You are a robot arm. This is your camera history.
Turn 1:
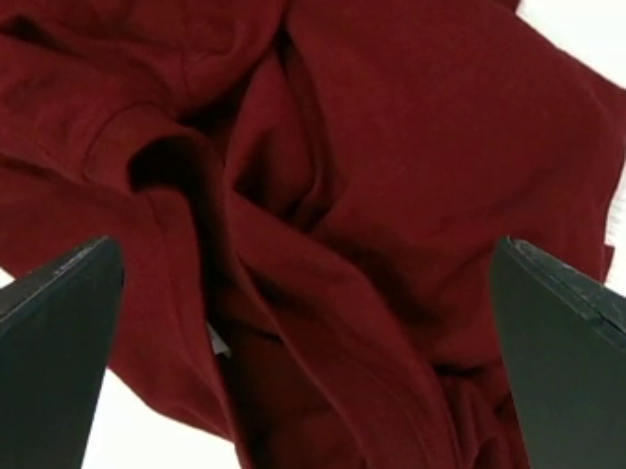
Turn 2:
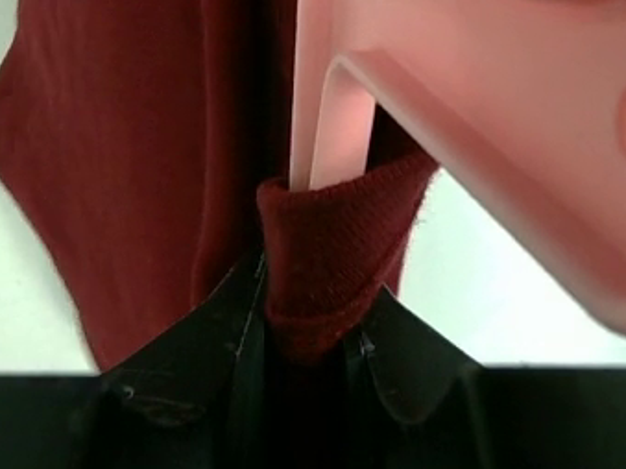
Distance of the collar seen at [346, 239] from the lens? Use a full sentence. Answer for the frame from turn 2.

The estimated depth of the collar seen at [346, 239] from the camera is 10.0 cm.

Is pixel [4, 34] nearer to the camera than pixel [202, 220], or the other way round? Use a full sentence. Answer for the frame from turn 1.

Comparing pixel [202, 220] with pixel [4, 34], the nearer to the camera is pixel [4, 34].

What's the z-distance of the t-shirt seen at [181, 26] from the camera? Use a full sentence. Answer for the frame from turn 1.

In camera coordinates, the t-shirt seen at [181, 26] has a depth of 28.0 cm.

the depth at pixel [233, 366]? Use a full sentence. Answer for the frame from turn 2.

Seen from the camera, pixel [233, 366] lies at a depth of 8.4 cm.

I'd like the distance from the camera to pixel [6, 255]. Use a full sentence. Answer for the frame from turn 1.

The camera sees pixel [6, 255] at a depth of 31.0 cm.

